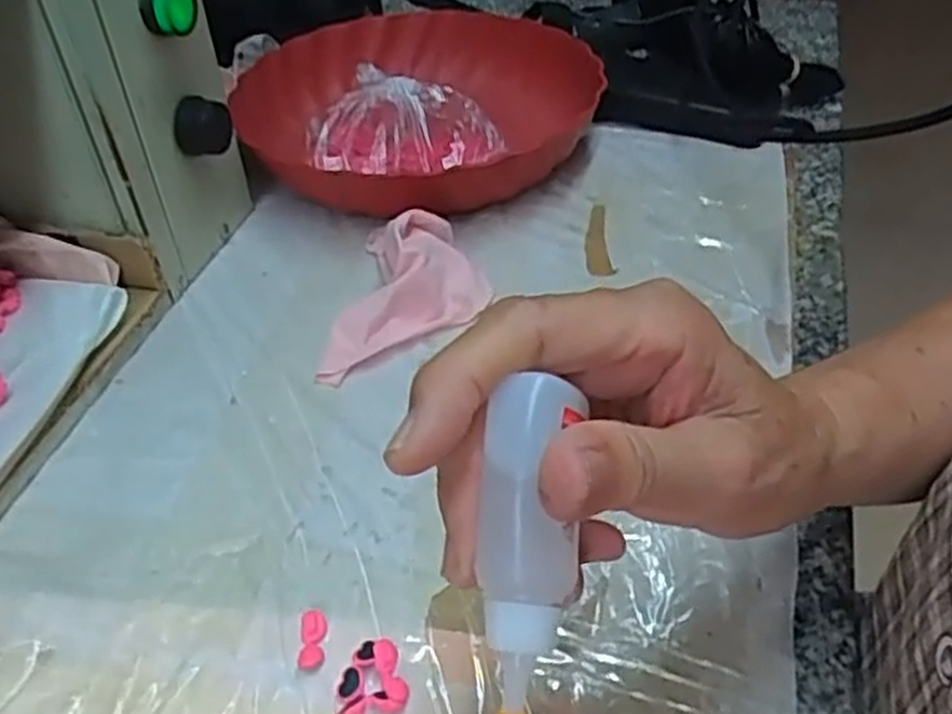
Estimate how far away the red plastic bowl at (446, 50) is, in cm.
56.6
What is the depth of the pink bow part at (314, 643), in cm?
31.8
